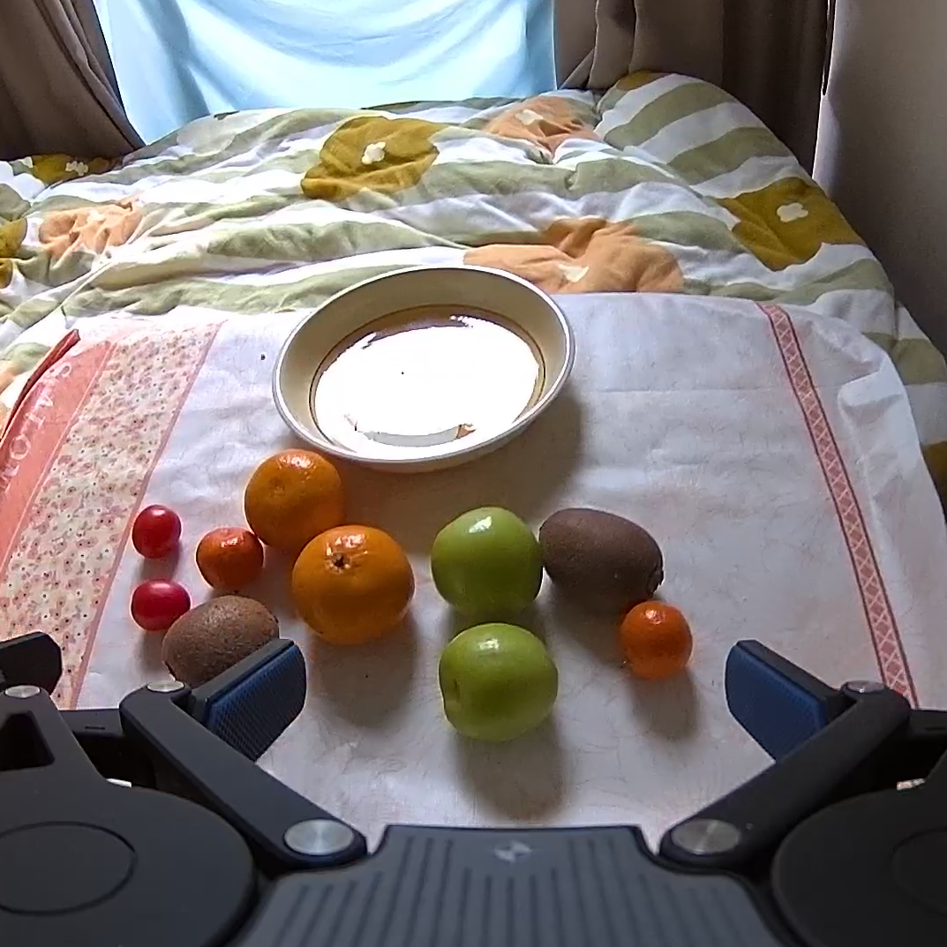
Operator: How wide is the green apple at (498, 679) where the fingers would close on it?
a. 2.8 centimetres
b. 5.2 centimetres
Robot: b
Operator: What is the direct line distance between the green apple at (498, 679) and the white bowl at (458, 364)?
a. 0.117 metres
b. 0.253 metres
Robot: b
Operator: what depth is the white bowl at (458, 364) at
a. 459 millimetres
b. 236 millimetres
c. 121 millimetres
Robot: a
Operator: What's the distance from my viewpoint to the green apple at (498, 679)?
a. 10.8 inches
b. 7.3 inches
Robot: a
